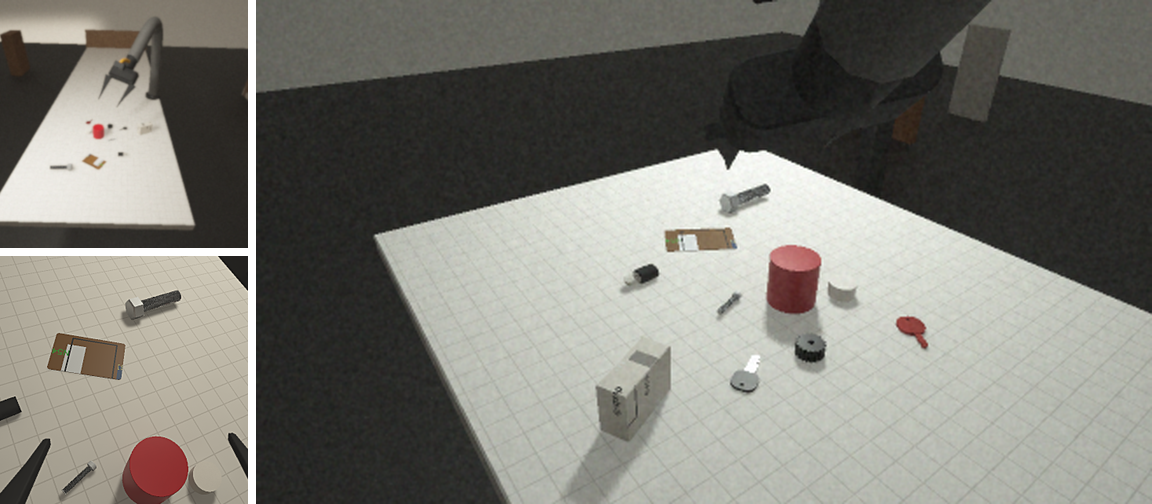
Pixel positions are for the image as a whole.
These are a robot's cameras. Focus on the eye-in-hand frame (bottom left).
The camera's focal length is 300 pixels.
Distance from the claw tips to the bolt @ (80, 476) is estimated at 165 millimetres.
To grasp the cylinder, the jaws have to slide right.
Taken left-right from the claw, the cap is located 66 millimetres right.
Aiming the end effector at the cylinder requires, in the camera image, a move down.
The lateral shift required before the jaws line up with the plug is 134 millimetres left.
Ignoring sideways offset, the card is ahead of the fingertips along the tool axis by 225 millimetres.
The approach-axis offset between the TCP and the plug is 143 millimetres.
